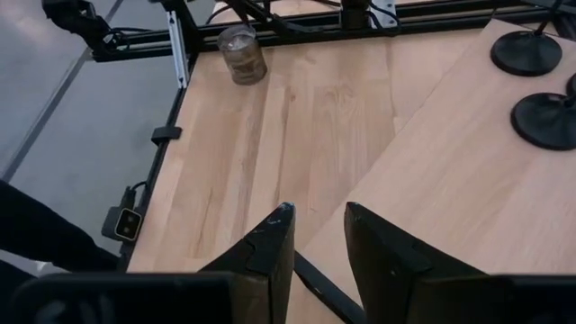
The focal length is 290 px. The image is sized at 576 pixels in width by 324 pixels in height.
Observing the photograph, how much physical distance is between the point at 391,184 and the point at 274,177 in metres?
0.24

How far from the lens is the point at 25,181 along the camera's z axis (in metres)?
2.03

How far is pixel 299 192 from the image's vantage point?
48.8cm

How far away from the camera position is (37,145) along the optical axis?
220.9cm

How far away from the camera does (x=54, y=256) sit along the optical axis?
81.2 cm

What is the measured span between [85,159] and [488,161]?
2.40 meters

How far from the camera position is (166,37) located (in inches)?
30.59

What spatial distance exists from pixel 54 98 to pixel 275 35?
2710 millimetres

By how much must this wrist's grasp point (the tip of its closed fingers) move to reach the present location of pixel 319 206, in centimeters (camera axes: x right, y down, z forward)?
(3.7, 4.9, 35.9)

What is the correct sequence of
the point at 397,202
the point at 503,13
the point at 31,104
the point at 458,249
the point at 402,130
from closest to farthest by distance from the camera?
the point at 458,249
the point at 397,202
the point at 402,130
the point at 503,13
the point at 31,104

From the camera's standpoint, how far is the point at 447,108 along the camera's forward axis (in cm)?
34.4

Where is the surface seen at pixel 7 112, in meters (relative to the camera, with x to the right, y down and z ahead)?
(-2.452, -0.455, 2.482)

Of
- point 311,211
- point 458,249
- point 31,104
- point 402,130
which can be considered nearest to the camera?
point 458,249

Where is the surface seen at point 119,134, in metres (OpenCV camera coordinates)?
(-1.257, -0.220, 2.109)

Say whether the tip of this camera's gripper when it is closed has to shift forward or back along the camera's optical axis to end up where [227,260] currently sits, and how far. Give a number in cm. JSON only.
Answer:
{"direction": "back", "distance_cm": 4.6}

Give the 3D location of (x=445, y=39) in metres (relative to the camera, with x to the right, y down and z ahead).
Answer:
(0.324, -0.263, 0.601)

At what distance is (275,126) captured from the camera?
0.57m

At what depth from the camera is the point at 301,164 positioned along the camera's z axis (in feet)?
1.69

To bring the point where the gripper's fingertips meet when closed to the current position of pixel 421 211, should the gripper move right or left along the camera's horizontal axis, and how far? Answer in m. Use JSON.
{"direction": "right", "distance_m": 0.121}

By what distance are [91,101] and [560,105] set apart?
288.1cm

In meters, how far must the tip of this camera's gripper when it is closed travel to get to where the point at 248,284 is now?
0.07

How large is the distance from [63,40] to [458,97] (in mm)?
3853

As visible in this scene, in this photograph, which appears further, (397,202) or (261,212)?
(261,212)

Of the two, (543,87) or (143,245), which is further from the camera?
(143,245)

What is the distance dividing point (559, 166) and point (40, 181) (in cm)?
266.7

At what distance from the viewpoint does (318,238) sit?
0.29 meters

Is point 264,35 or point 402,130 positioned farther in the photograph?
point 264,35
